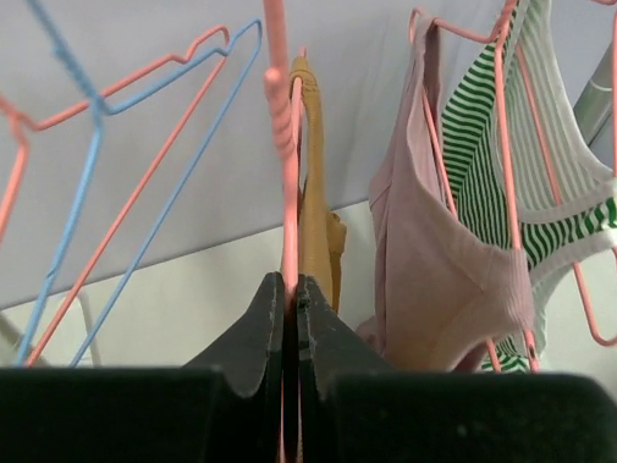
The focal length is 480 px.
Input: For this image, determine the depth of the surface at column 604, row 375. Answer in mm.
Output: 595 mm
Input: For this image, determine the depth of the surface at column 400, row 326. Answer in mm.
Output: 459 mm
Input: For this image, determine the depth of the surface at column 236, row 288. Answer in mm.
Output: 660 mm
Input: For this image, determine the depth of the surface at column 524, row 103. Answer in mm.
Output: 439 mm
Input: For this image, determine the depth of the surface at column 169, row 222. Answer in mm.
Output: 626 mm
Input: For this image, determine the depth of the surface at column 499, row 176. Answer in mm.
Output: 465 mm
